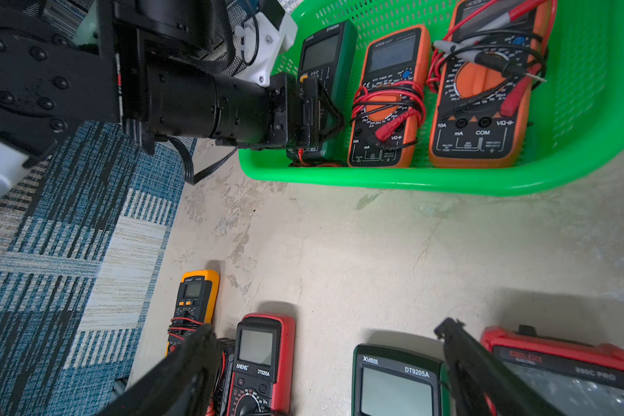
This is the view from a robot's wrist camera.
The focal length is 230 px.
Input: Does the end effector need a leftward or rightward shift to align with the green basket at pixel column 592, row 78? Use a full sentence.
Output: From the hand's current position, the green basket at pixel column 592, row 78 is to the right.
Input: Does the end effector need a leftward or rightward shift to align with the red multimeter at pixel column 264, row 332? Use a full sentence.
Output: From the hand's current position, the red multimeter at pixel column 264, row 332 is to the left.
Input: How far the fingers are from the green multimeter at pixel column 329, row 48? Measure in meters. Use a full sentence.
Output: The Euclidean distance from the gripper fingertips to the green multimeter at pixel column 329, row 48 is 0.359 meters.
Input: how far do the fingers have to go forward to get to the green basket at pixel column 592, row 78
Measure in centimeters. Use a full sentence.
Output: To be level with the green basket at pixel column 592, row 78, the gripper must still advance 12.4 centimeters.
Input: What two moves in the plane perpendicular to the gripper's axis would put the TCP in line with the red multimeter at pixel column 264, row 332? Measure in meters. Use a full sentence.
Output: It's 0.084 meters left and 0.184 meters down in the gripper's frame.
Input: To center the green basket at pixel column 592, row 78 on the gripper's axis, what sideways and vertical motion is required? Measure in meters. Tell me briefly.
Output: Go 0.185 meters right and 0.089 meters up.
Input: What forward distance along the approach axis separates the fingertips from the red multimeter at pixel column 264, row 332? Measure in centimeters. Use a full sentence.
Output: Counting only the direction the gripper points, the red multimeter at pixel column 264, row 332 is ahead of the jaw tips by 13.9 centimeters.
